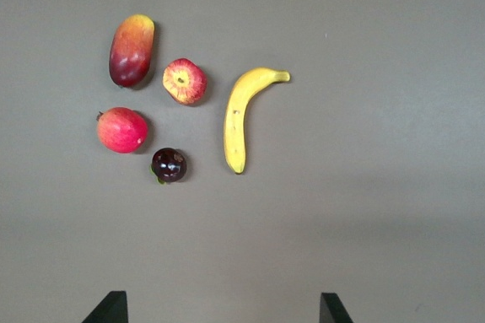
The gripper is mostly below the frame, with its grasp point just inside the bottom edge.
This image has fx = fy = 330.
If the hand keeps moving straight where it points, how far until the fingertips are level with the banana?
Around 396 mm.
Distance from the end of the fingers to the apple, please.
Around 428 mm.
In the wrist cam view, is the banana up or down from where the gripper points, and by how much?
147 mm up.
